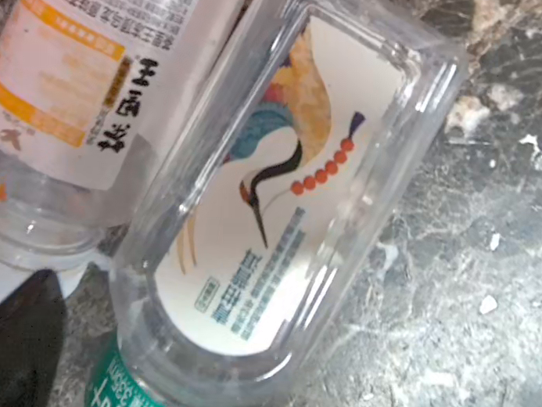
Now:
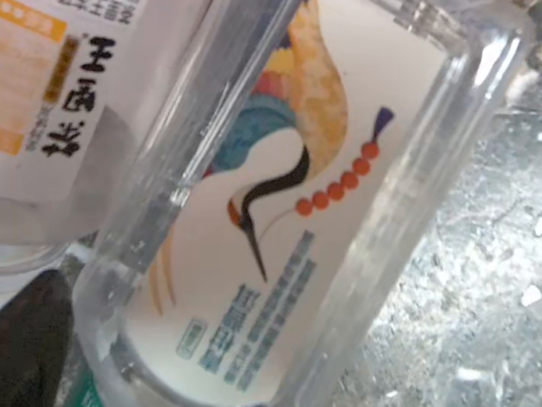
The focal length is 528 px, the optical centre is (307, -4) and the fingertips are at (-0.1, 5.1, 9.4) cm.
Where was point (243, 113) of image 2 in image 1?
[254, 114]
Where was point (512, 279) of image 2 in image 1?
[471, 289]
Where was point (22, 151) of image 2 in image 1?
[83, 144]
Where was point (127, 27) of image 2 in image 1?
[167, 53]
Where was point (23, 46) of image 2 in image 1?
[91, 63]
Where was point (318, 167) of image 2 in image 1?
[308, 157]
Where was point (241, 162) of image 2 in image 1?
[251, 152]
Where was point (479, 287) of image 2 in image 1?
[444, 296]
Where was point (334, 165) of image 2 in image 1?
[320, 156]
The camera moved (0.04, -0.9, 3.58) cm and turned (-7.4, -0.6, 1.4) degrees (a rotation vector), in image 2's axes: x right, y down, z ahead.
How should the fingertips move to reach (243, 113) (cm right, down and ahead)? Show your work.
Same point in image 1: (254, 114)
Lens distortion: small
With the camera's turn undone = (254, 114) rotated by (7.4, 0.6, -1.4) degrees = (263, 45)
Disparity in y = 45 - 113 = -68 px
Pixels from centre = 45 - (-4) = 49 px
Depth = (focal length × move down - pixels from centre × move ahead) / disparity = (528 × (-0.9) - 49 × 3.58) / (-68) = (-475.2 - 175.42) / (-68) = -650.62 / (-68) = 9.6 cm
Right of the camera = (x - centre x) × depth / focal length = (243 - 307) × 9.6 / 528 = -1.2 cm
Down from the camera = (y - centre y) × depth / focal length = (113 - (-4)) × 9.6 / 528 = 2.1 cm
Offset = (right, down, depth) - fingertips = (-1.2, 2.1, 9.6) - (-0.1, 5.1, 9.4) = (-1.1, -3.0, 0.2) cm
Would the fingertips close on that exact spot? no
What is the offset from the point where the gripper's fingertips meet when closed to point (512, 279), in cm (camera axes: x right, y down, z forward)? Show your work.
Same point in image 1: (471, 289)
Lens distortion: small
With the camera's turn undone = (471, 289) rotated by (7.4, 0.6, -1.4) degrees = (473, 202)
Disparity in y = 202 - 279 = -77 px
Pixels from centre = 202 - (-4) = 206 px
Depth = (focal length × move down - pixels from centre × move ahead) / disparity = (528 × (-0.9) - 206 × 3.58) / (-77) = (-475.2 - 737.48) / (-77) = -1212.68 / (-77) = 15.7 cm
Right of the camera ≈ 6.1 cm
Down from the camera ≈ 7.9 cm
Offset = (right, down, depth) - fingertips = (6.1, 7.9, 15.7) - (-0.1, 5.1, 9.4) = (6.2, 2.8, 6.3) cm
Would the fingertips close on that exact spot? no
